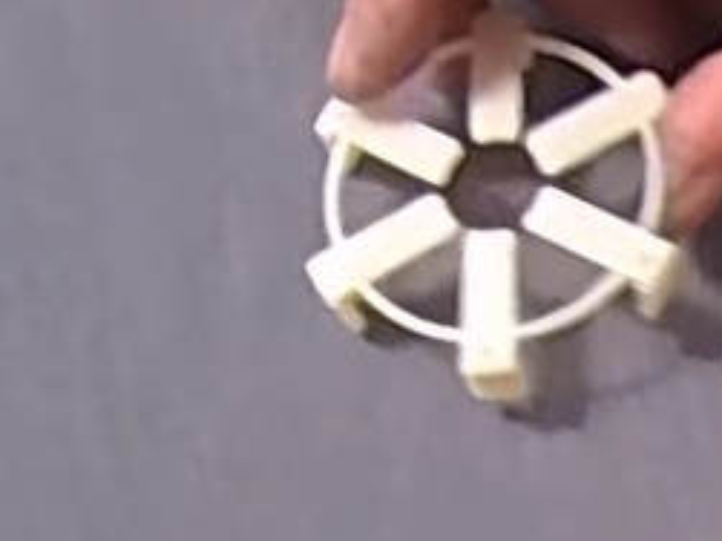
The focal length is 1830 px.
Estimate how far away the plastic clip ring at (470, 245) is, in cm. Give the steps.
Edge pixels: (504, 13), (504, 410)
Actual size ≈ 6.5 cm
Size in pixels = 410 - 13 = 397 px
Distance = focal length · actual size / size in pixels = 1830 · 6.5 / 397 = 30.0 cm
